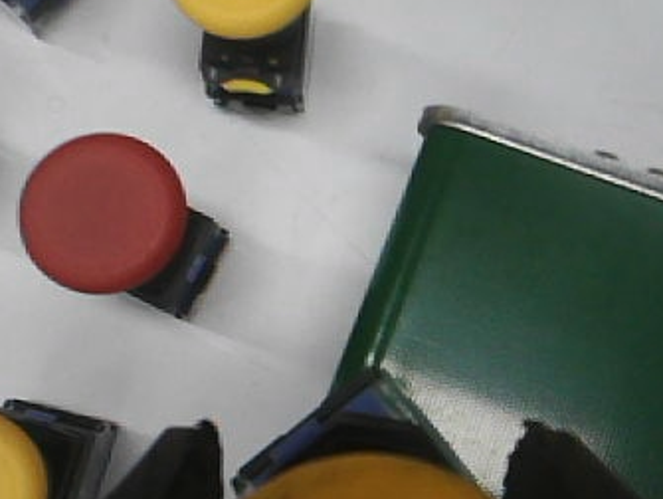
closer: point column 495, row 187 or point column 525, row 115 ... Point column 495, row 187.
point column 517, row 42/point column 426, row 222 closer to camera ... Point column 426, row 222.
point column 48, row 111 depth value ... 30.9cm.
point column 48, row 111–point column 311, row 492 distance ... 23.7cm.
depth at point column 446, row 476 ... 10.2cm.
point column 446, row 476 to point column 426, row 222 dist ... 13.3cm.
